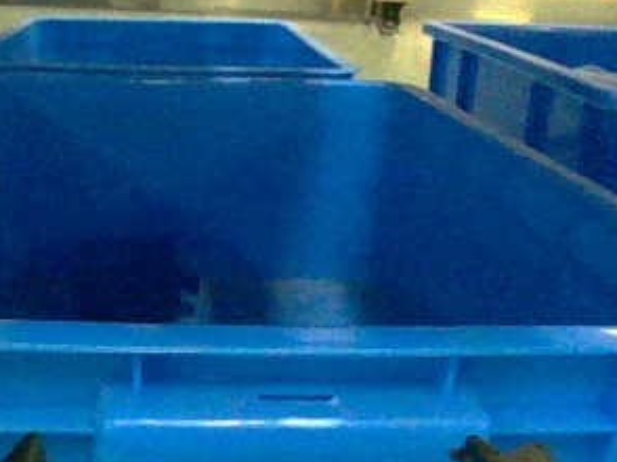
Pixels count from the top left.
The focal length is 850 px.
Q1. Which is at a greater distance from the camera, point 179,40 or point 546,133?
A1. point 179,40

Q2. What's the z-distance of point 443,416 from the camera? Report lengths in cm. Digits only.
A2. 22.7

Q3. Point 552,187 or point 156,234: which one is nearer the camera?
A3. point 552,187

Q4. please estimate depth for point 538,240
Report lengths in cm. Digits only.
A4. 42.0

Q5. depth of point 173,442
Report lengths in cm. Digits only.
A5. 21.2

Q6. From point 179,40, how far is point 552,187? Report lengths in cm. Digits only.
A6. 71.3

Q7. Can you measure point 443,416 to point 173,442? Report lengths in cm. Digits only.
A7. 7.1

